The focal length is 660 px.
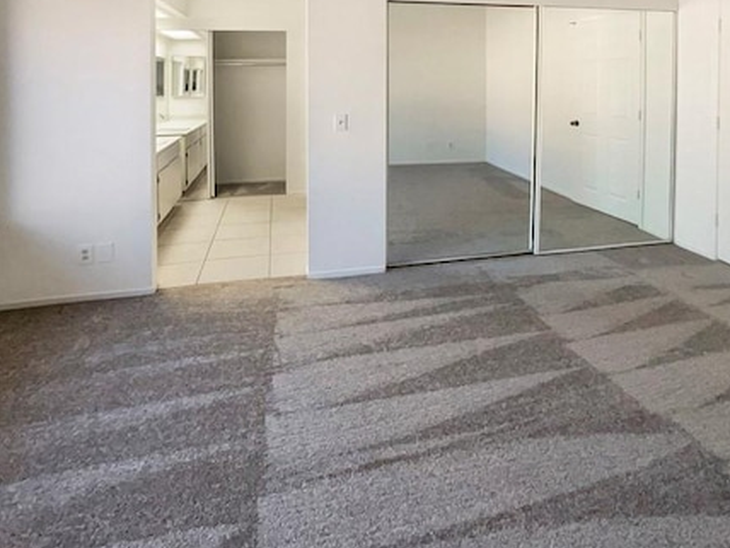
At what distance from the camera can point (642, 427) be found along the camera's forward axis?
8.61 feet

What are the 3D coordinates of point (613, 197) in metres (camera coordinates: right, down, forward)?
(2.42, -0.75, 6.21)

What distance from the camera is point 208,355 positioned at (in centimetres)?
354

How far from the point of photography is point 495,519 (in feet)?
6.91

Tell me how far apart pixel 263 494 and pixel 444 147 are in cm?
496

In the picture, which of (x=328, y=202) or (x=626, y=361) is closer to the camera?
(x=626, y=361)

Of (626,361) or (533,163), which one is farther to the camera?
(533,163)

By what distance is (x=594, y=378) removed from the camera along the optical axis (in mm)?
3092

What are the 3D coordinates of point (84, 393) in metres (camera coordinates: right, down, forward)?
(-1.27, 0.54, 3.15)

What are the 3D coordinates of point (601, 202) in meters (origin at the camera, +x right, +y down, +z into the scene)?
(2.34, -0.71, 6.34)

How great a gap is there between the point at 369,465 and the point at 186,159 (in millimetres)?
6942

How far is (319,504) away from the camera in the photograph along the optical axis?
7.35 ft

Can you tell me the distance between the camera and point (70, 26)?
4115 millimetres

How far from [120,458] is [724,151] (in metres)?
4.60

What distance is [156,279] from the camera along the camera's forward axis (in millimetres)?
4729

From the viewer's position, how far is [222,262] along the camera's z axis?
213 inches

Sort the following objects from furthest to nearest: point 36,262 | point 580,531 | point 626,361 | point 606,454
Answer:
point 36,262
point 626,361
point 606,454
point 580,531

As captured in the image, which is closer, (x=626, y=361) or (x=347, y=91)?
(x=626, y=361)

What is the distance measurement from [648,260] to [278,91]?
6.10 m

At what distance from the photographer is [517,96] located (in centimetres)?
655

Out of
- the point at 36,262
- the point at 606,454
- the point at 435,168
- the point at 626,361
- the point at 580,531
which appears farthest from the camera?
the point at 435,168

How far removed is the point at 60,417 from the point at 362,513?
148 cm

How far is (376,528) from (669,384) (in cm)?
165
